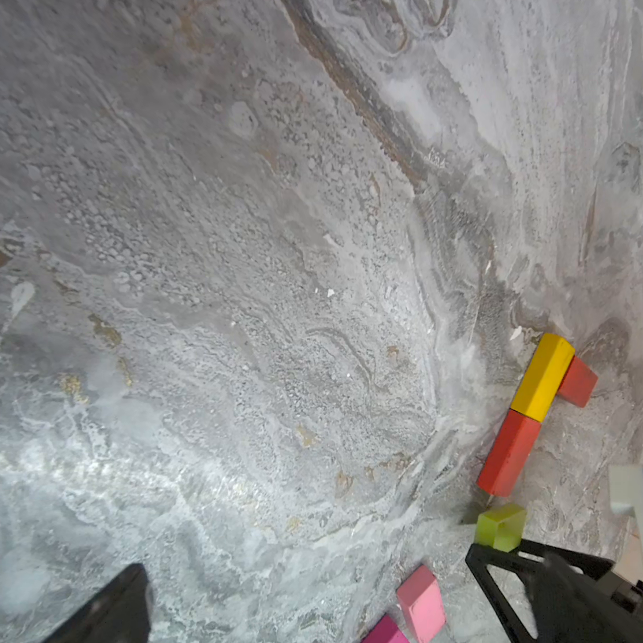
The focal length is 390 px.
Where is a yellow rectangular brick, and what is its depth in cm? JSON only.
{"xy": [543, 384], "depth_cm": 28.4}
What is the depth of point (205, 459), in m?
0.163
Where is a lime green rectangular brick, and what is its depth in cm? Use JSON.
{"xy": [501, 526], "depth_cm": 29.0}
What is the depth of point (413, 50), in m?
0.162
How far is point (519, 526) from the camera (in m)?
0.309
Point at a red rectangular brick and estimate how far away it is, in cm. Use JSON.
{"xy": [509, 453], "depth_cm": 28.6}
